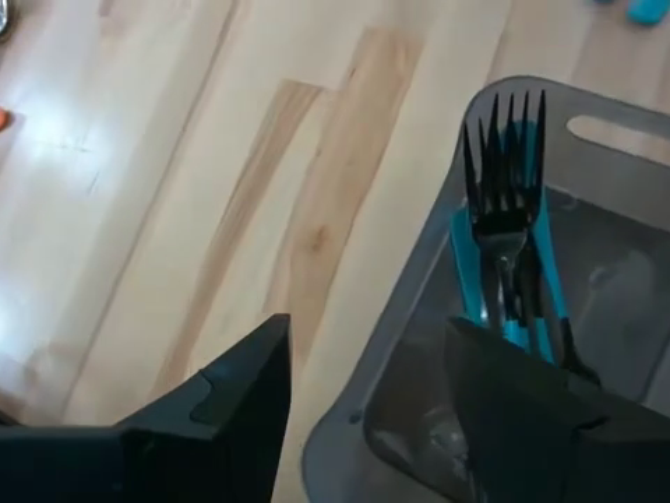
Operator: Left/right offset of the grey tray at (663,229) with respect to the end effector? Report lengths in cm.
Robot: 16.6 centimeters to the right
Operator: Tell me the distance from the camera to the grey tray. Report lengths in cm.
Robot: 23.5 centimeters
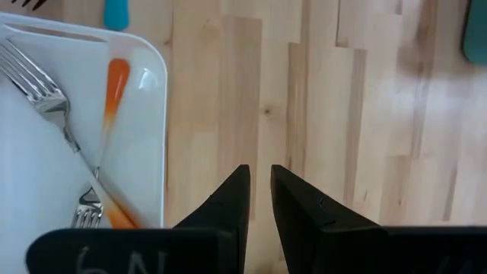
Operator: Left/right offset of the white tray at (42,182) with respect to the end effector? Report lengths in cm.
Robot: 18.6 centimeters to the left
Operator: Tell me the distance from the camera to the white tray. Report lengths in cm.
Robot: 21.6 centimeters
